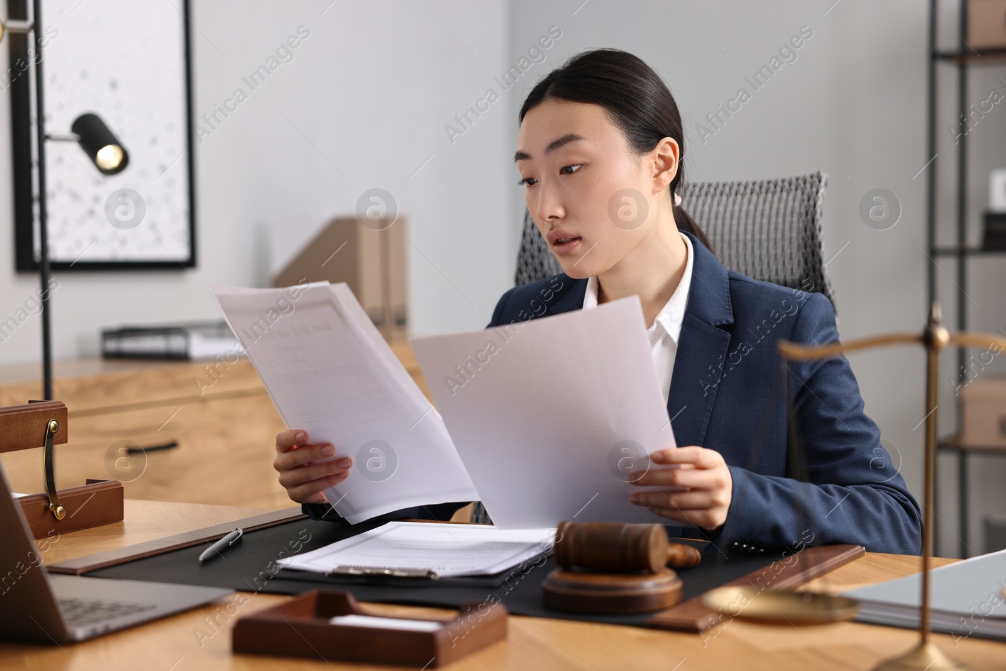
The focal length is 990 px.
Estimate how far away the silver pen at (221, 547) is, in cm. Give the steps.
Opposite edges: (198, 561), (243, 530)
Physical size across the view ≈ 5.8 cm
Apparent size = √((243 − 198)² + (561 − 530)²) = 55 px
Depth = focal length × physical size ÷ apparent size = 990 × 5.8 ÷ 55 = 104.4 cm
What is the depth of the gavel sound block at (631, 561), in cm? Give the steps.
Opposite edges: (554, 553), (701, 559)
Physical size across the view ≈ 12.0 cm
Apparent size = √((701 − 554)² + (559 − 553)²) = 147 px
Depth = focal length × physical size ÷ apparent size = 990 × 12.0 ÷ 147 = 80.8 cm
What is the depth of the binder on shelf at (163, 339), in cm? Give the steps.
Opposite edges: (101, 348), (238, 339)
Physical size across the view ≈ 33.8 cm
Apparent size = √((238 − 101)² + (348 − 339)²) = 137 px
Depth = focal length × physical size ÷ apparent size = 990 × 33.8 ÷ 137 = 244.2 cm
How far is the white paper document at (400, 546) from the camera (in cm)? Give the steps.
Opposite edges: (278, 562), (555, 531)
Physical size across the view ≈ 28.9 cm
Apparent size = √((555 − 278)² + (562 − 531)²) = 279 px
Depth = focal length × physical size ÷ apparent size = 990 × 28.9 ÷ 279 = 102.5 cm
